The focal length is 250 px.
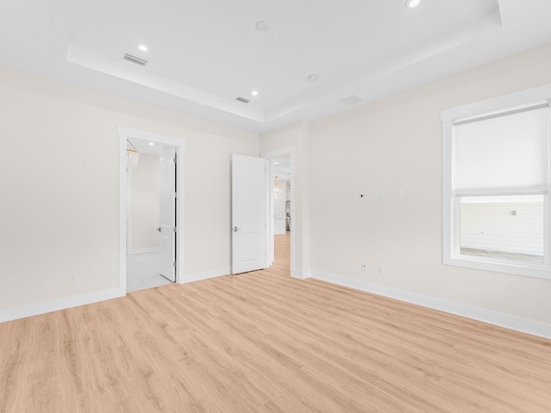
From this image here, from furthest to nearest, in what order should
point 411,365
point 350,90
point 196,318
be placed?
point 350,90 → point 196,318 → point 411,365

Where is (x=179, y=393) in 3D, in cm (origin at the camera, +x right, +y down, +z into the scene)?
(-68, 133, 181)

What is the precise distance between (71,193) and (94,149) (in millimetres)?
690

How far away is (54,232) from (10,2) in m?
2.45

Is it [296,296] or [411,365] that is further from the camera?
[296,296]

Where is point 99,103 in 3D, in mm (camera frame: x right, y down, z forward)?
(-2522, -1472, 3685)

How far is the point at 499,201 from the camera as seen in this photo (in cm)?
294

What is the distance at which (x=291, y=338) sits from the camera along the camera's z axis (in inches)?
101

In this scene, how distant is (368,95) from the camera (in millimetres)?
3738

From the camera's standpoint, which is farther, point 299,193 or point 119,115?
point 299,193

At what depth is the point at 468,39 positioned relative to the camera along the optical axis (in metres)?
2.52

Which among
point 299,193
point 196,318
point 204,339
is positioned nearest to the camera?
point 204,339

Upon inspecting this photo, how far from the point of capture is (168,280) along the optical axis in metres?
4.68

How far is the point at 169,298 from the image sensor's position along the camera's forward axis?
12.4 ft

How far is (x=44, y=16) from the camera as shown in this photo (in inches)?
90.5

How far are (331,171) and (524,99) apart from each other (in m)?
2.55

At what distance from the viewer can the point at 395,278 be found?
367 cm

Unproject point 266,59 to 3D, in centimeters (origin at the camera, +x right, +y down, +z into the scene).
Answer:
(-11, -184, 316)

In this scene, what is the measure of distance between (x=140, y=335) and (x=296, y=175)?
342cm

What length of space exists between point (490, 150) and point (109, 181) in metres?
5.06

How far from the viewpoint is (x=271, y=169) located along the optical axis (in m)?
5.81

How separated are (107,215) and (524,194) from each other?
5.30m

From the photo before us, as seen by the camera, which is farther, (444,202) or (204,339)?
(444,202)
